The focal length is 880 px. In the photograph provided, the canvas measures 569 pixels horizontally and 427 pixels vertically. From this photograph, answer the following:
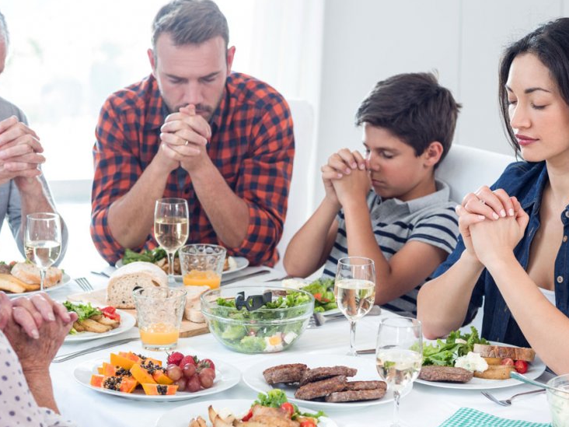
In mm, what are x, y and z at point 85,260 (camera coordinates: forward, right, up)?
(4250, -965, -226)

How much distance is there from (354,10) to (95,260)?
1835 millimetres

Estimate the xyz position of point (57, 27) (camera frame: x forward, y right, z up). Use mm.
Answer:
(4095, -1062, 868)

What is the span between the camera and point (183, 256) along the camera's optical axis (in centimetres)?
223

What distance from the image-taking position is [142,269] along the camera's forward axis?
7.02ft

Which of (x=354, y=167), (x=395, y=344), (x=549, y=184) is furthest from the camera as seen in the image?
(x=354, y=167)

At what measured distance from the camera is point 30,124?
4.12 m

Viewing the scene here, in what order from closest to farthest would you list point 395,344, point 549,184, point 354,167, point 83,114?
point 395,344, point 549,184, point 354,167, point 83,114

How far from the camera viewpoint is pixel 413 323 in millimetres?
1408

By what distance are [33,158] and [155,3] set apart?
1984 millimetres

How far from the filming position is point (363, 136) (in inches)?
105

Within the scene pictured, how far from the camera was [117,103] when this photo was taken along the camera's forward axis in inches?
112

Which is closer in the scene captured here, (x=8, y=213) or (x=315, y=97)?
(x=8, y=213)

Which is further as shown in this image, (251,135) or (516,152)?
(251,135)

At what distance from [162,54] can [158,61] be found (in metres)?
0.05

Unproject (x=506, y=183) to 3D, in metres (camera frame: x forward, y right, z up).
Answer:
(2.18, 0.54, 0.07)

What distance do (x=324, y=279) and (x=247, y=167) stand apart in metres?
0.66

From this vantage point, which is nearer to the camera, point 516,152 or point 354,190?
point 516,152

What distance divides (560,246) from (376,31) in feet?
9.48

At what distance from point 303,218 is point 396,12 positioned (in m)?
1.65

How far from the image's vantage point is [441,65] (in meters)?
4.80

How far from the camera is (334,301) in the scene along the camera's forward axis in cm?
214

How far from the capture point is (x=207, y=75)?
269 centimetres
